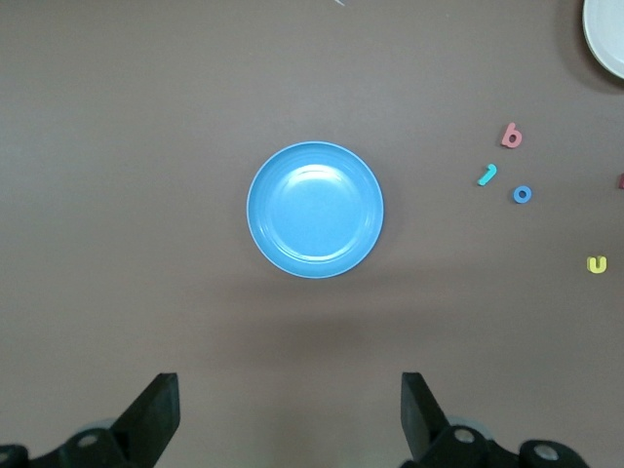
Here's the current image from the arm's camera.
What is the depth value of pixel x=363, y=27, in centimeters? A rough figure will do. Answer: It's 53cm away.
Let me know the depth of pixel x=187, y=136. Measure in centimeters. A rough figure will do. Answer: Looks like 56cm.
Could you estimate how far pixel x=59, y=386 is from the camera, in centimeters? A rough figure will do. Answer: 63cm or so.
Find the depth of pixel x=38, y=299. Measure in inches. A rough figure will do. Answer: About 24in from the camera.
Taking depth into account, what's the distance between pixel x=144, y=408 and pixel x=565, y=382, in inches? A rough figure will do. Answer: Straight line: 26in.
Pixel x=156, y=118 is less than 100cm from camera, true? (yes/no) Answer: Yes
